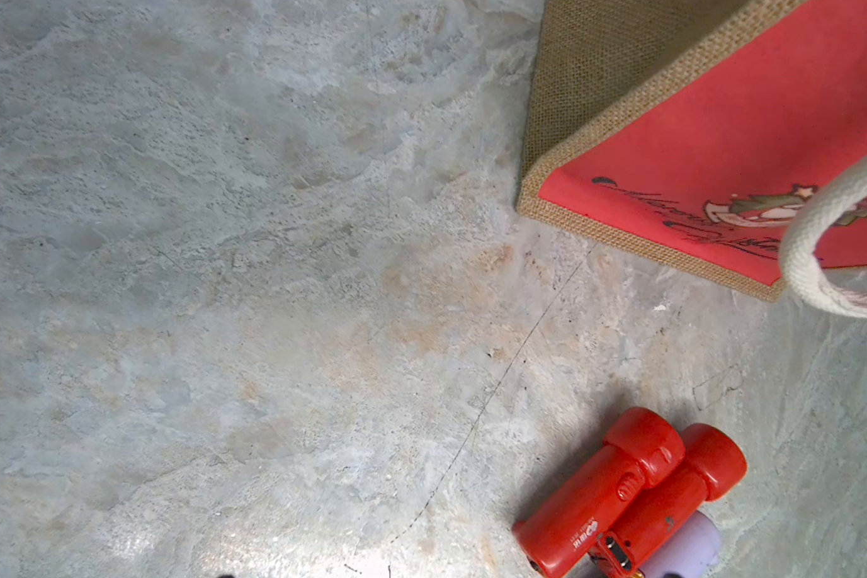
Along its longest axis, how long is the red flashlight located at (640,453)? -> approximately 12.0 cm
